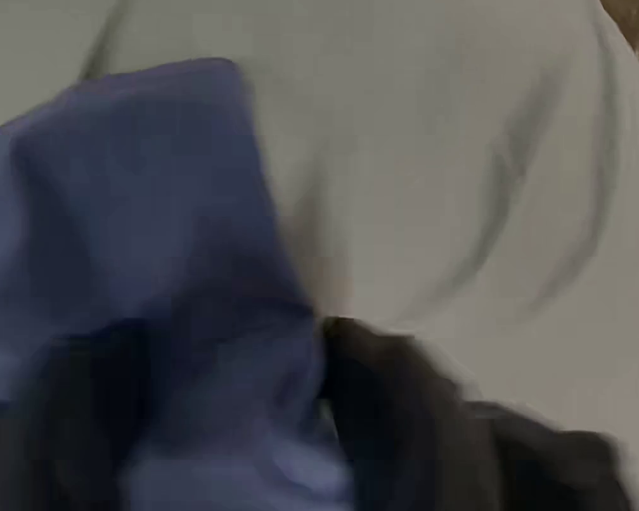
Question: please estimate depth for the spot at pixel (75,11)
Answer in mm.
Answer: 100 millimetres

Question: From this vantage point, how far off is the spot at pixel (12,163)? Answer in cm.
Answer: 8.5 centimetres

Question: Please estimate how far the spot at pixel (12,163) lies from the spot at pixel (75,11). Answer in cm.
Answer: 7.5 centimetres

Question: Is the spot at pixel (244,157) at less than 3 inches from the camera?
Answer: Nope

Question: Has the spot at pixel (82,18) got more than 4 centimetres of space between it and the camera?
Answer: Yep

